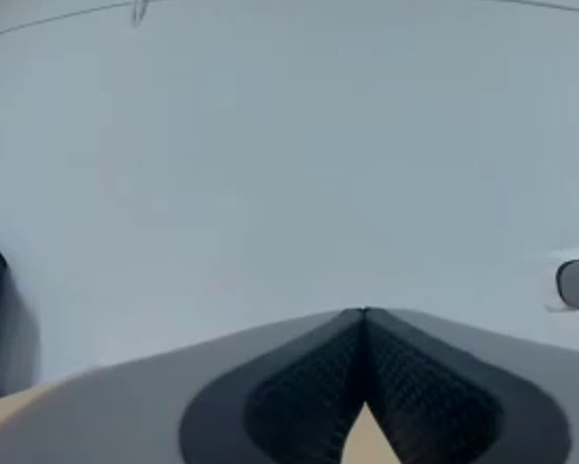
Estimate the camera's range to the surface at column 488, row 41. Measure in meters.

It's 0.880 metres away.

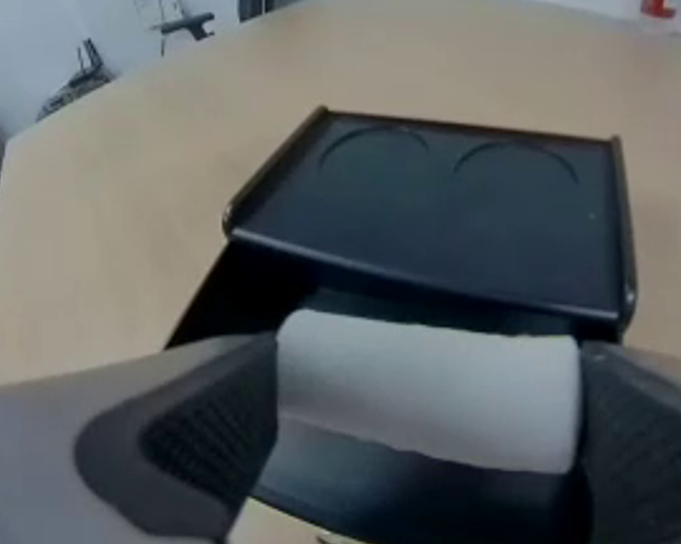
Estimate the camera's range to the surface at column 180, row 46. Measure in meters.

It's 2.357 metres away.

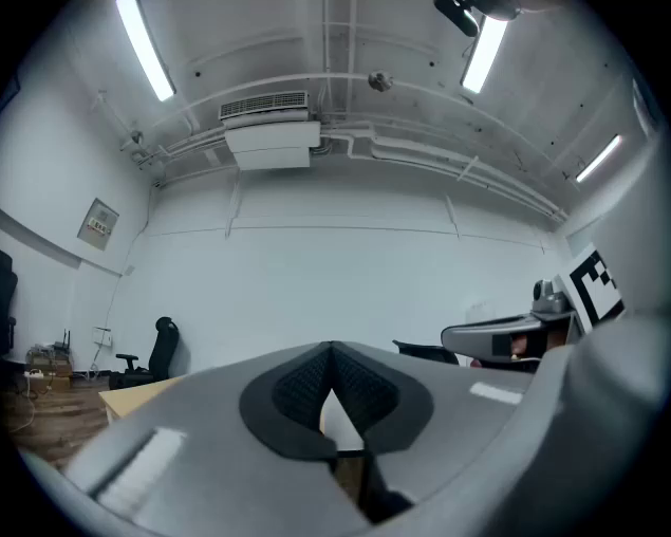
Estimate the camera's range to the surface at column 333, row 404. Measure in meters.

It's 1.062 metres away.

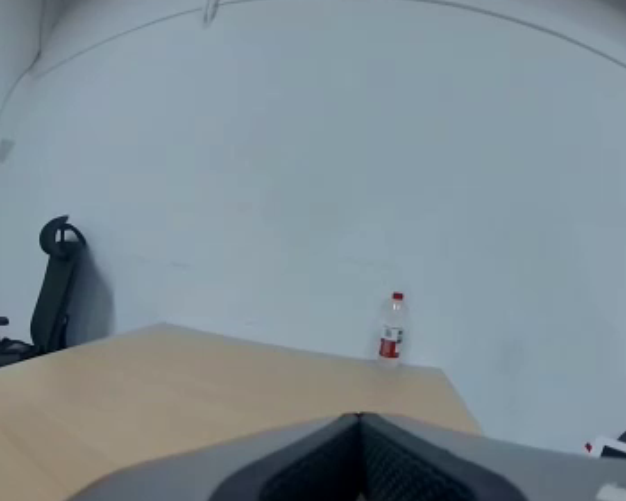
Estimate the camera's range to the surface at column 288, row 380. Measure in meters.

It's 0.615 metres away.

